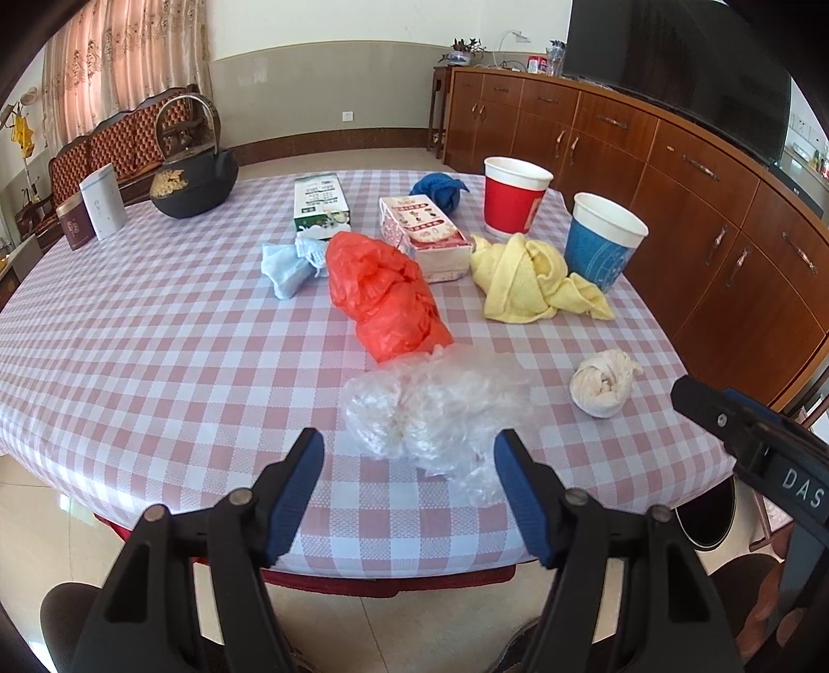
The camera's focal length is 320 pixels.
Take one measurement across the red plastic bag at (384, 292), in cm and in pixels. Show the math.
Real span ~ 5.1 cm
Endpoints: (344, 311), (422, 275)
Span in pixels = sqrt((422 - 344)**2 + (311 - 275)**2) = 86 px
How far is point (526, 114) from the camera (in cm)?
106.4
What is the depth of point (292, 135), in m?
1.926
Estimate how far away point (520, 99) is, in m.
1.052
